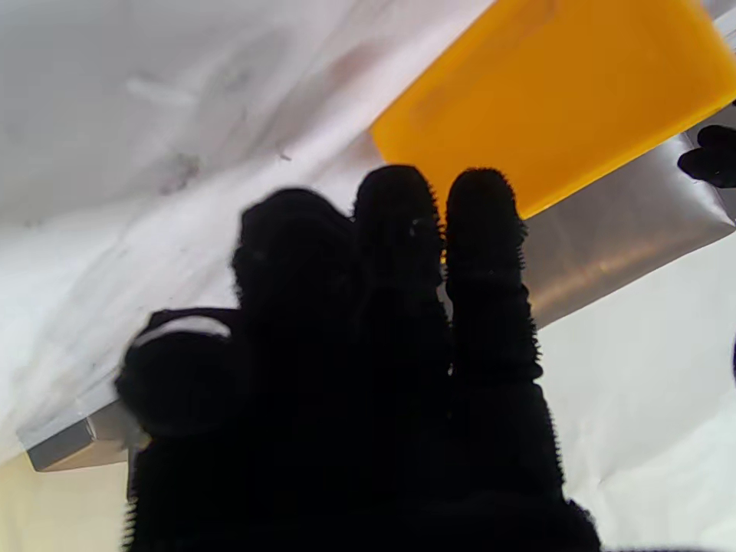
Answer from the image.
### camera to the spot at pixel (141, 313) longer than camera to the spot at pixel (689, 525)?
A: Yes
B: No
B: No

### distance from camera to the spot at pixel (176, 72)?
A: 40 cm
B: 9 cm
C: 19 cm
D: 4 cm
B: 9 cm

### From the camera, how far is the spot at pixel (182, 32)?
A: 16 cm
B: 4 cm
C: 8 cm
C: 8 cm

